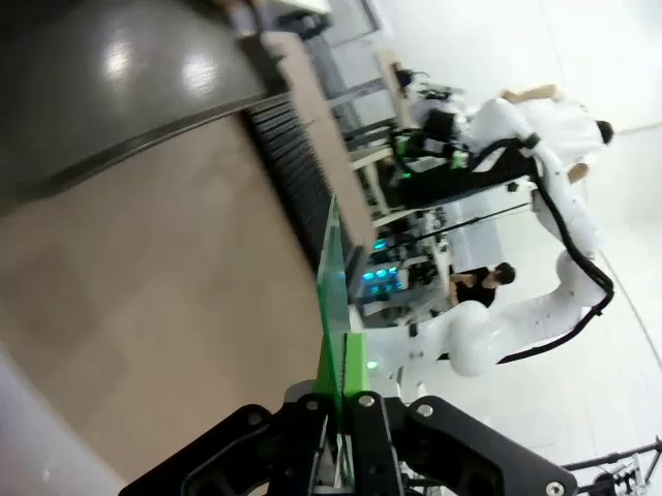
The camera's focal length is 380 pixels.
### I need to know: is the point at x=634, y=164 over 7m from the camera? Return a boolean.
false

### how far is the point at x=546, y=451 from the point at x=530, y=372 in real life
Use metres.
0.79m

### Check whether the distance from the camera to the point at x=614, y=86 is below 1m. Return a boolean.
false

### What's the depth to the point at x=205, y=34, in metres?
0.37m

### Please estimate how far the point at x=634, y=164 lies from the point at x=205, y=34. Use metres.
4.52m

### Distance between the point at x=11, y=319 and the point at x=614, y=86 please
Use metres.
4.42m

